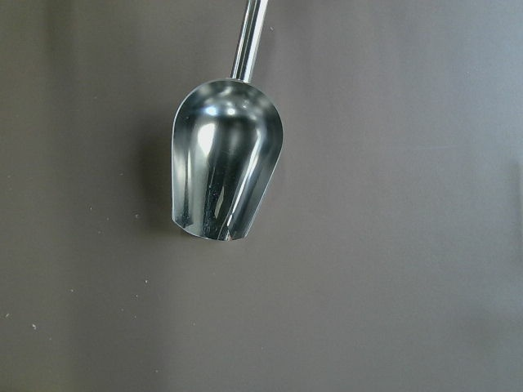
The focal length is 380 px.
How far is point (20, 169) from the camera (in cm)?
35.6
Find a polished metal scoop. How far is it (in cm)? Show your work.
Pixel: (225, 180)
Edges: (174, 120), (280, 120)
Apparent size = 280 - 174 = 106 px
Real size: about 9.1 cm
Depth = focal length * real size / apparent size = 380 * 9.1 / 106 = 32.6 cm
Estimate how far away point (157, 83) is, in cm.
36.3
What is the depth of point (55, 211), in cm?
35.7
